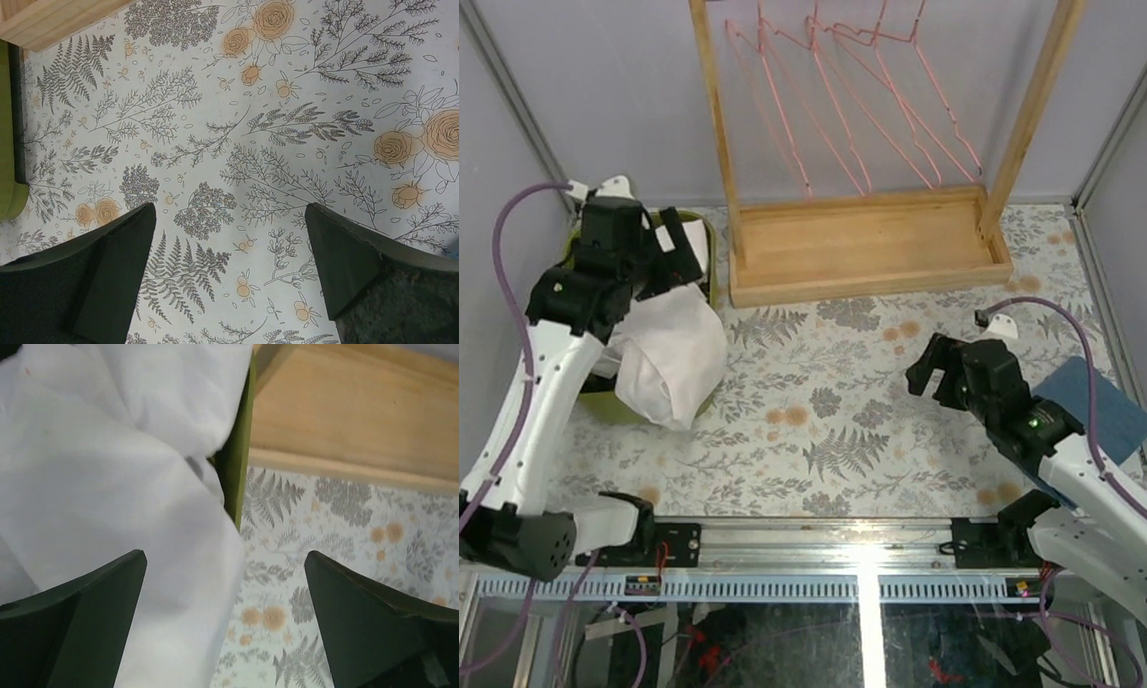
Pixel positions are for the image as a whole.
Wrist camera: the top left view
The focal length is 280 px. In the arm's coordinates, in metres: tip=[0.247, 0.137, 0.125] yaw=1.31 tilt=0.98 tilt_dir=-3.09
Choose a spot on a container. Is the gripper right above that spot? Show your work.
Container: at (7, 143)
Spot straight below the gripper: (285, 200)
Error right in the image ~ -0.378 m
Error up in the image ~ 0.071 m
Image right, in the arm's axes = (cos(yaw), sin(yaw)) = (cos(1.31), sin(1.31)) = (0.258, 0.966)
Image up, in the arm's axes = (-sin(yaw), cos(yaw)) = (-0.966, 0.258)
Move = error right * image right + error up * image up = -0.378 * (0.258, 0.966) + 0.071 * (-0.966, 0.258) = (-0.166, -0.347) m
Goal = tip + move = (0.247, 0.137) + (-0.166, -0.347) = (0.081, -0.210) m
Distance to move = sqrt((-0.166)**2 + (-0.347)**2) = 0.385 m
Lined up (within 0.02 m)? 0.385 >= 0.02, so no
